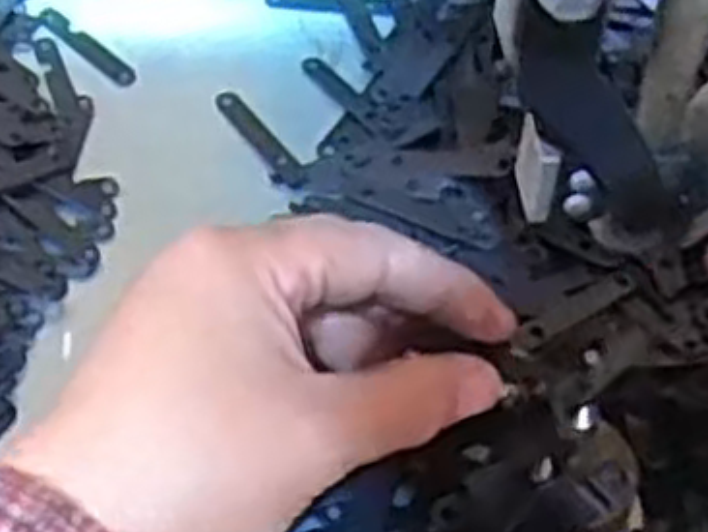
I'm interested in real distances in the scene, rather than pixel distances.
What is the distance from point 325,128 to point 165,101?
5.9 centimetres

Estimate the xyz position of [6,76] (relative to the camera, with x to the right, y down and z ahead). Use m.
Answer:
(-0.124, -0.068, 0.491)

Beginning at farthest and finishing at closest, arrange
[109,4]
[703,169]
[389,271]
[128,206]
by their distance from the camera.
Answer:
1. [109,4]
2. [128,206]
3. [389,271]
4. [703,169]

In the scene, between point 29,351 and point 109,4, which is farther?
point 109,4

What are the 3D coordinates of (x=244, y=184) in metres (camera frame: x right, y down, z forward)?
(-0.037, -0.027, 0.469)

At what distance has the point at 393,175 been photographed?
460 mm

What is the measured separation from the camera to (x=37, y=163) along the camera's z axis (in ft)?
1.520

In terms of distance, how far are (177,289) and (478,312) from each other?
0.265 ft

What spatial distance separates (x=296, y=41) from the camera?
518 millimetres

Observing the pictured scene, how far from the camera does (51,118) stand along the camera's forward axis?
48.0 cm

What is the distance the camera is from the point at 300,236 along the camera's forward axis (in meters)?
0.332

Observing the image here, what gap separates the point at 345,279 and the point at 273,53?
197mm

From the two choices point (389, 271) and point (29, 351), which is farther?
point (29, 351)

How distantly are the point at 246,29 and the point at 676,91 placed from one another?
27.0cm

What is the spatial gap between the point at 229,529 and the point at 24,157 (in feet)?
0.666

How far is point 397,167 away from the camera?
0.461 metres

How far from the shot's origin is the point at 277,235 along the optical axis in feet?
1.080

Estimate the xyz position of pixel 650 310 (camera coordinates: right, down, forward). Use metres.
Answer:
(0.088, 0.013, 0.418)

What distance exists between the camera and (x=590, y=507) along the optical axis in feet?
1.179

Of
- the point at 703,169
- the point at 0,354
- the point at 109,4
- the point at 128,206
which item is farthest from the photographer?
the point at 109,4

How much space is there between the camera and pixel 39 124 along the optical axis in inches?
18.73

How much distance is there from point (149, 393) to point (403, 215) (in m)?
0.161
